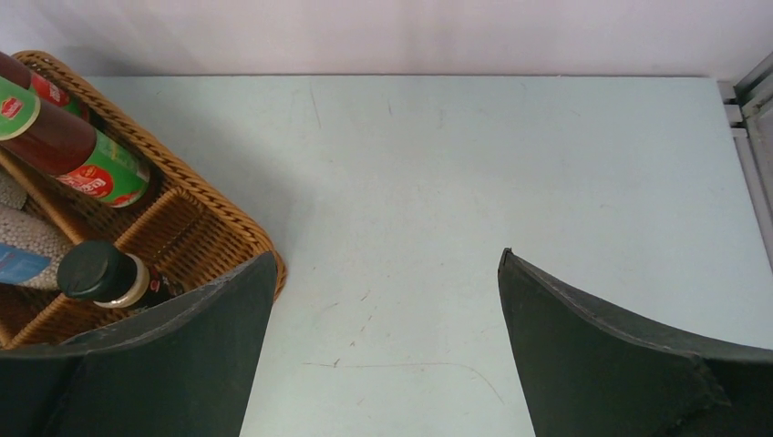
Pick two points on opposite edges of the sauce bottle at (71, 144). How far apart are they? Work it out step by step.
Actual span ≈ 5.1 cm
Edges: (54, 177), (84, 122)
Span in pixels = √((84 - 54)² + (177 - 122)²) = 63 px
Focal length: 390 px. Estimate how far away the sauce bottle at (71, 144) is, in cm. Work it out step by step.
Distance = focal length × actual span / span in pixels = 390 × 5.1 / 63 = 31.6 cm
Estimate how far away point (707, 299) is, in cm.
32.8
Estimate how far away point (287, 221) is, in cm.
38.5
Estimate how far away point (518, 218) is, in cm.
36.8
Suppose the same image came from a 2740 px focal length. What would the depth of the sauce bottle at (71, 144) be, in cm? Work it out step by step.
Distance = focal length × actual span / span in pixels = 2740 × 5.1 / 63 = 221.8 cm
